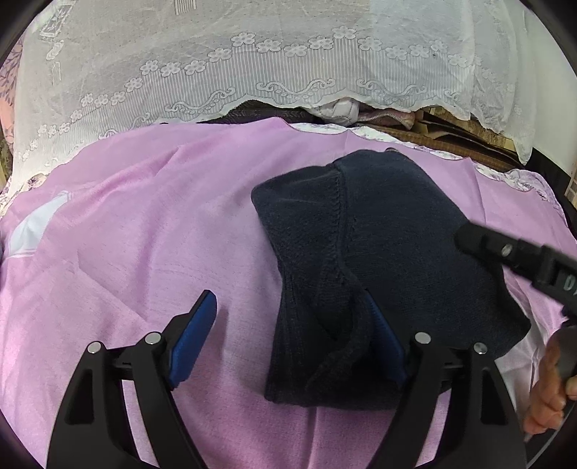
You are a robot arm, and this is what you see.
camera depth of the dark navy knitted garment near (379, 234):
5.2 inches.
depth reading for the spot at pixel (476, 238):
4.0 inches.
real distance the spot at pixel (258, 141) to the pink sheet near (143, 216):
7.9 inches.
